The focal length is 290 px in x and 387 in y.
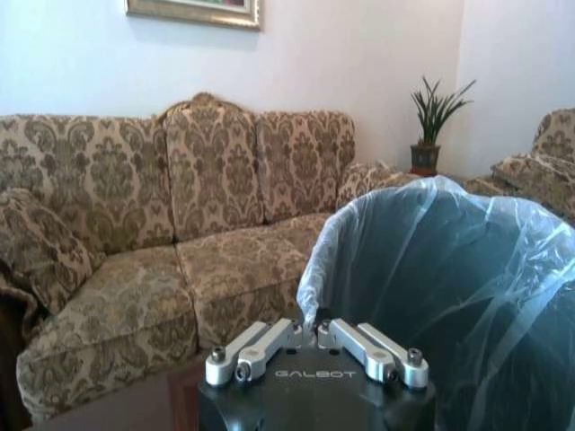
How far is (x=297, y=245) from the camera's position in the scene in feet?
5.056

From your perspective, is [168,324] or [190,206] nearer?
[168,324]

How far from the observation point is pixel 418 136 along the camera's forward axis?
111.86 inches

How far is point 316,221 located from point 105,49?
4.573ft

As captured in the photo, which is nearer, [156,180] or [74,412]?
[74,412]

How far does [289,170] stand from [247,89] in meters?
0.545

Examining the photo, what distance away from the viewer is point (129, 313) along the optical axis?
40.64 inches

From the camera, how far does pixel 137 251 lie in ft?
4.798

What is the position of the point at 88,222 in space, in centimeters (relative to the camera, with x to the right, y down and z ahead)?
(-96.6, 2.0, 139.5)

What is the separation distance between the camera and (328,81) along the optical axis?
228.8cm

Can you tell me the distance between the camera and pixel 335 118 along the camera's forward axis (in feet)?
6.708

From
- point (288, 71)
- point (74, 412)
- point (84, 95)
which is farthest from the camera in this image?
point (288, 71)

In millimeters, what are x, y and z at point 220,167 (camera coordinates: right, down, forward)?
(-403, -215, 1699)

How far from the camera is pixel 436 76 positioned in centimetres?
284.5

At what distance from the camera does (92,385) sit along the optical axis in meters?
0.974

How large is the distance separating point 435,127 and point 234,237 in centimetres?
199.5

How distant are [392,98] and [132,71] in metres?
2.055

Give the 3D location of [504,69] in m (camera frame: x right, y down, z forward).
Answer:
(1.959, -1.006, 2.649)

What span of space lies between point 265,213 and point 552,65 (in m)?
2.487

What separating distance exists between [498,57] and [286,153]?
2.261 meters

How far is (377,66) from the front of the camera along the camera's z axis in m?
2.487

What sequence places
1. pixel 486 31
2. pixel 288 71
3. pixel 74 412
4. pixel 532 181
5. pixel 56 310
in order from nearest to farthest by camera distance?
pixel 74 412
pixel 56 310
pixel 532 181
pixel 288 71
pixel 486 31

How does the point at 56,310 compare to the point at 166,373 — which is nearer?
the point at 166,373
